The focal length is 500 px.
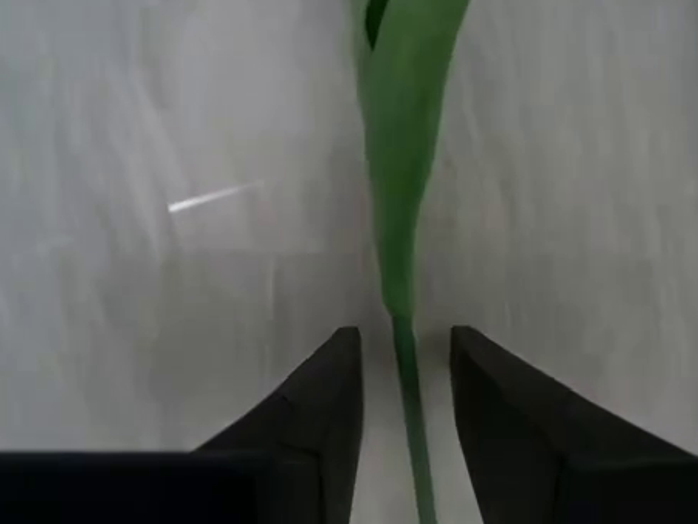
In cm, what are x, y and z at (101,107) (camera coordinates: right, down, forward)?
(-5.3, -3.3, 10.8)

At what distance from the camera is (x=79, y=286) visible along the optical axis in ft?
0.370

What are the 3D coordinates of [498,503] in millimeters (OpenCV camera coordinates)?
(23, 38, 78)

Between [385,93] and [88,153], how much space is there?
0.065 metres

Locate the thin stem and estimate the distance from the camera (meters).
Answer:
(406, 399), 0.110 meters

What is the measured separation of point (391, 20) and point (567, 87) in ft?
0.125

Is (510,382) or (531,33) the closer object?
(510,382)

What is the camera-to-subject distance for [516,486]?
7.1 cm

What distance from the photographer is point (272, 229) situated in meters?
0.108

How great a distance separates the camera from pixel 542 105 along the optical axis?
0.332 ft

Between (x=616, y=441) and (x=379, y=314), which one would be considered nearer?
(x=616, y=441)

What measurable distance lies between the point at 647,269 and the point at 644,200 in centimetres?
1.4

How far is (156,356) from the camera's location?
11.3 cm

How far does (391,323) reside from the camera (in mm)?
109

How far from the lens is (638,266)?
0.103 metres

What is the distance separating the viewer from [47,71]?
10.8 cm

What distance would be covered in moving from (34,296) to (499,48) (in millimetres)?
114

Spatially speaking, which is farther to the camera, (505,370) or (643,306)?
(643,306)
